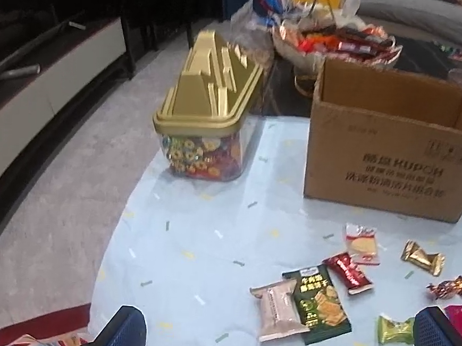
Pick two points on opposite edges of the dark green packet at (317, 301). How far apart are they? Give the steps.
Physical size ≈ 4.8 cm
Edge pixels: (297, 309), (338, 295)
Size in pixels = √((338 - 297)² + (309 - 295)²) = 43 px
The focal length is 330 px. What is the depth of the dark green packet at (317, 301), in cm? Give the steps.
Distance = focal length · physical size / size in pixels = 330 · 4.8 / 43 = 36.8 cm
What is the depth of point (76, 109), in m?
1.282
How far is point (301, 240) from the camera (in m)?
0.411
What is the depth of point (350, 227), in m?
0.416
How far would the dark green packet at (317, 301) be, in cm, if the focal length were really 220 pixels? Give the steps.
Distance = focal length · physical size / size in pixels = 220 · 4.8 / 43 = 24.6 cm
